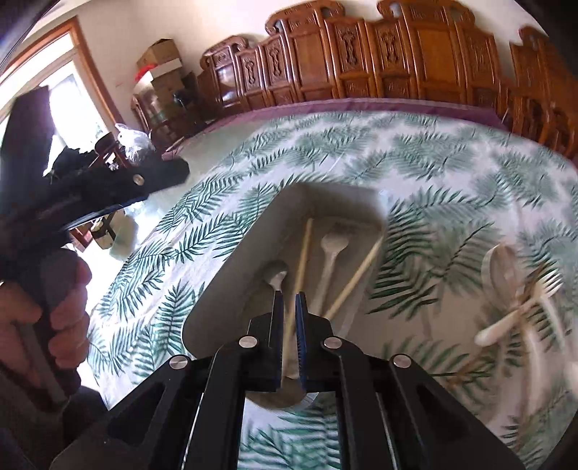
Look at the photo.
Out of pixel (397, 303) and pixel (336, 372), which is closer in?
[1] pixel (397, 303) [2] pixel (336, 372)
[2] pixel (336, 372)

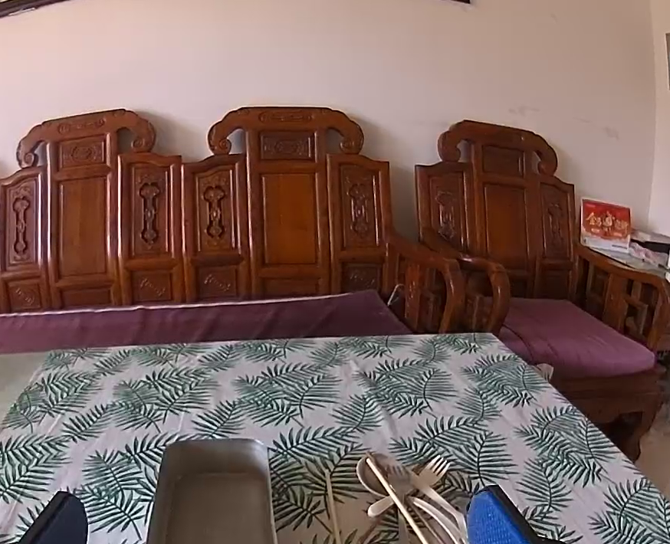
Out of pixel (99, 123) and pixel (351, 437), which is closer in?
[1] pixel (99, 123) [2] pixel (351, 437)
[2] pixel (351, 437)

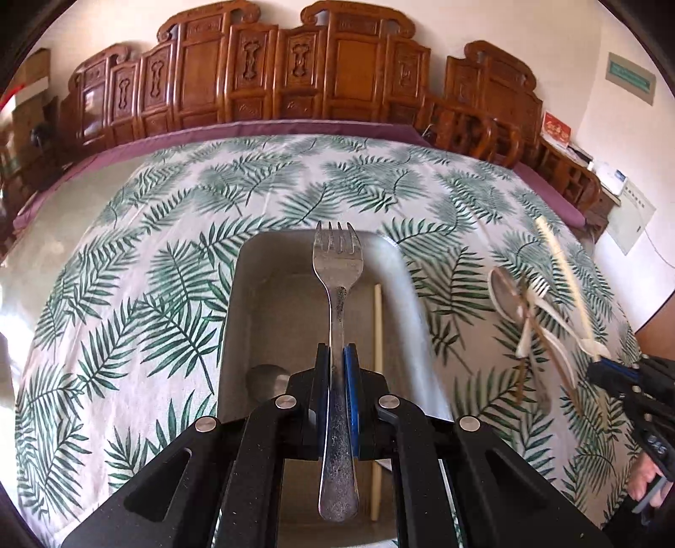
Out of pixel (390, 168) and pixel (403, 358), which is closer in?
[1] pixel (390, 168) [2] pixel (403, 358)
[2] pixel (403, 358)

